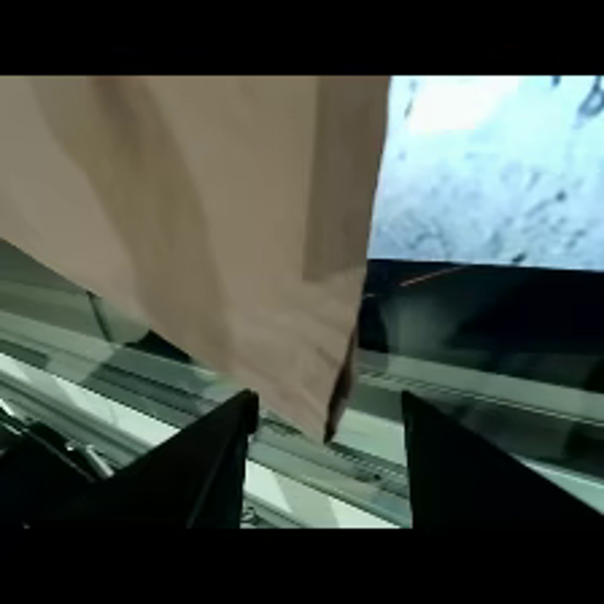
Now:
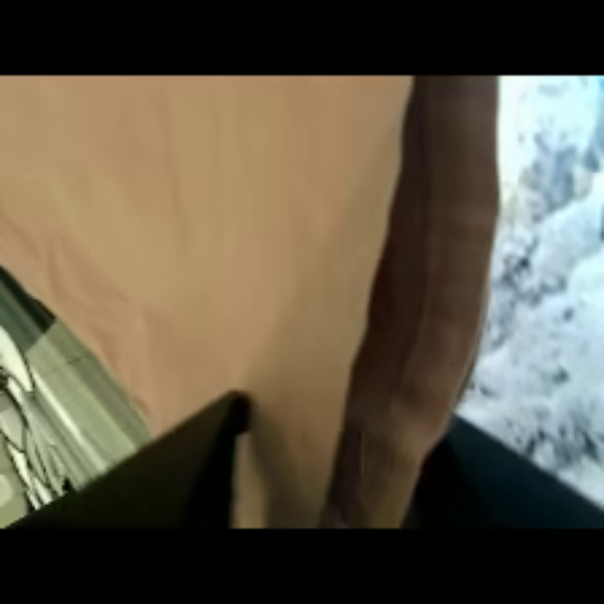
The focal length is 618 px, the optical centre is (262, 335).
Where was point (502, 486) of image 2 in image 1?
on the gripper
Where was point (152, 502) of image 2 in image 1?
on the gripper
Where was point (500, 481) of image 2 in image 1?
on the gripper
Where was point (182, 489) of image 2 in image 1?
on the gripper
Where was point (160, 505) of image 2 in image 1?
on the gripper
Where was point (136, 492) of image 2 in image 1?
on the gripper
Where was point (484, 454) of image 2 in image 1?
on the gripper
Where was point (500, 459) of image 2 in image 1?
on the gripper
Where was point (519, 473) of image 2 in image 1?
on the gripper
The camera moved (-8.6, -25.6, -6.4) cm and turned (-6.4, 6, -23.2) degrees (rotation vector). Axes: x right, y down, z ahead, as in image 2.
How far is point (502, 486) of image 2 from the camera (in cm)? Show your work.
Match in image 1: it moves with the camera, so can't triangulate
Depth by eye ≈ 11.0 cm
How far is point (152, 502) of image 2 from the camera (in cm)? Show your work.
Match in image 1: it moves with the camera, so can't triangulate
Depth by eye ≈ 10.4 cm
